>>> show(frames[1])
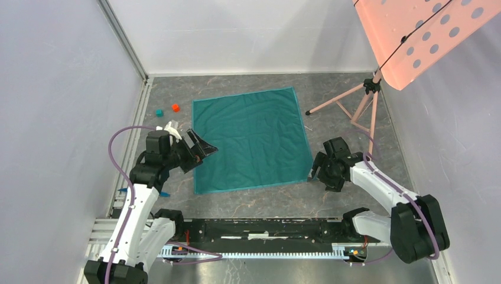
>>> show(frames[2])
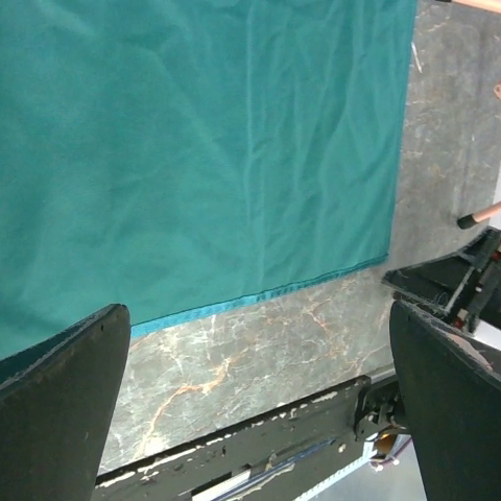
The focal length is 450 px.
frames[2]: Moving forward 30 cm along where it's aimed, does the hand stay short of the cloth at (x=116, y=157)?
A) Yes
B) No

B

